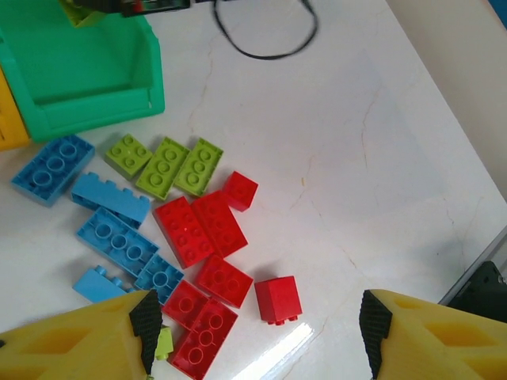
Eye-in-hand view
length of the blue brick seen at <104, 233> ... 6.2cm
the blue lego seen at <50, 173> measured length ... 6.5cm
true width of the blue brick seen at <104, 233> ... 3.1cm
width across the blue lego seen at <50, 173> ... 3.6cm
